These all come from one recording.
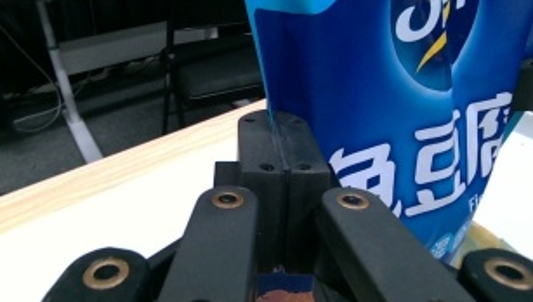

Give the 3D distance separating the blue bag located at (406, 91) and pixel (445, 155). approximately 1.9 inches
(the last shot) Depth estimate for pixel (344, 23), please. approximately 4.2 inches
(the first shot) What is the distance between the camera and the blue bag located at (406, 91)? approximately 5.2 inches
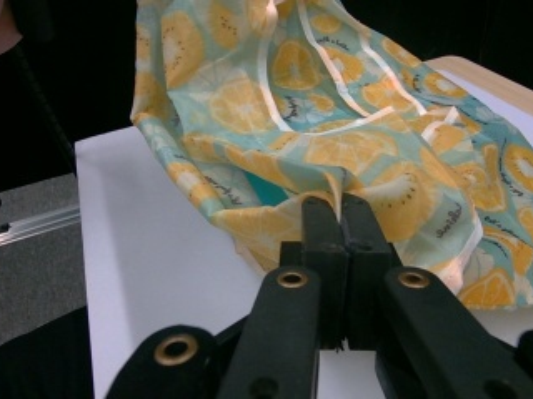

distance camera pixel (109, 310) approximately 11.0 inches
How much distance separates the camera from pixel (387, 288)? approximately 2.7 inches
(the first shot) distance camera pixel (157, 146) approximately 22.0 inches
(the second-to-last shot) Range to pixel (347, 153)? approximately 5.3 inches
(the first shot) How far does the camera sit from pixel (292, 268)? approximately 3.6 inches
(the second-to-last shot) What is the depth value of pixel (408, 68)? approximately 5.1 inches
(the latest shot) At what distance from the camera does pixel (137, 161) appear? approximately 16.1 inches
